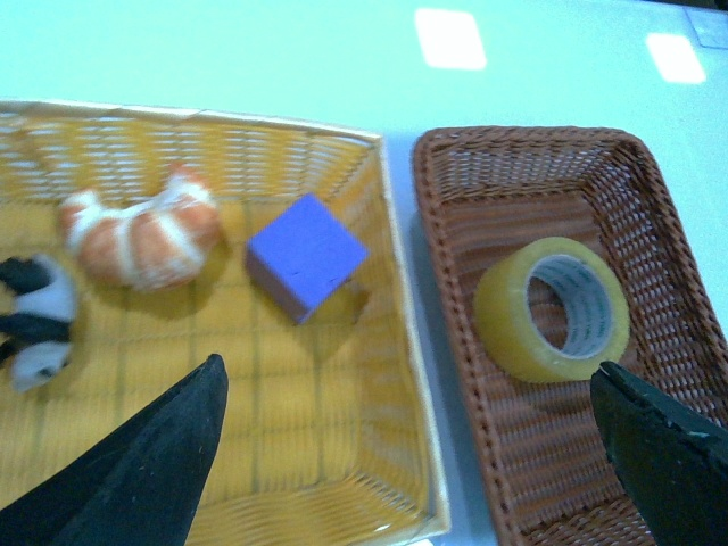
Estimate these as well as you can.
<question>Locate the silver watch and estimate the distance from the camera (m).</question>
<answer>This photo doesn't show any silver watch.</answer>
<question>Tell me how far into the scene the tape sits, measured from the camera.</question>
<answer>0.327 m.</answer>
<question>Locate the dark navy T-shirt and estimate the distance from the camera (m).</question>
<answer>The camera can't see the dark navy T-shirt from here.</answer>
